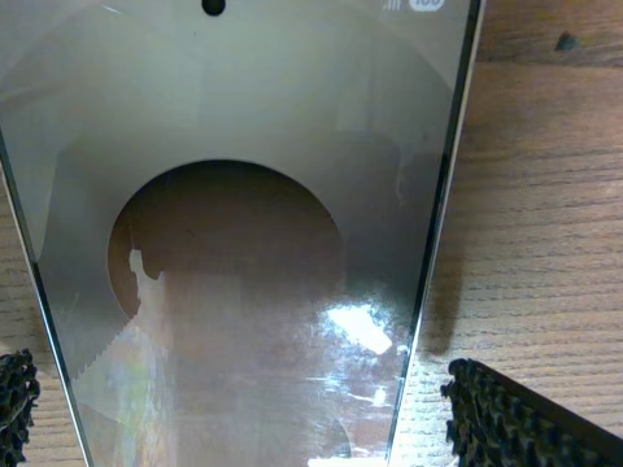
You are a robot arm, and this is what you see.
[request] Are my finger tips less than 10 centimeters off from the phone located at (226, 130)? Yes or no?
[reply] Yes.
